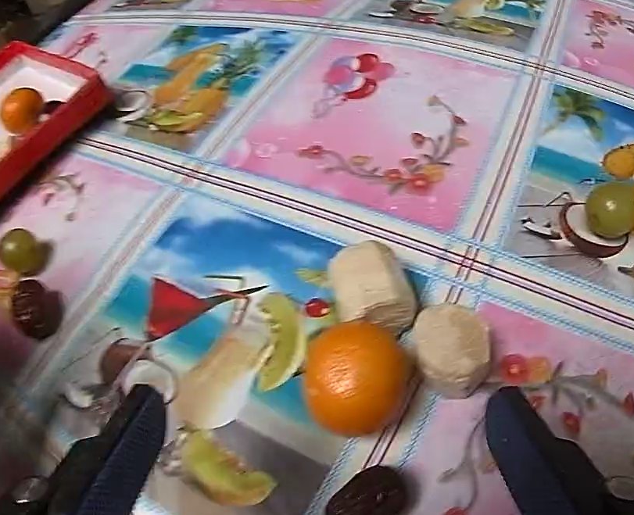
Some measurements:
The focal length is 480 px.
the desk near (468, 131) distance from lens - 0.231 m
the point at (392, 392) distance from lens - 0.139 m
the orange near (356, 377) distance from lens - 0.138 m
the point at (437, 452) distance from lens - 0.149 m
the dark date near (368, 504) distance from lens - 0.132 m
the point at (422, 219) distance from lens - 0.205 m
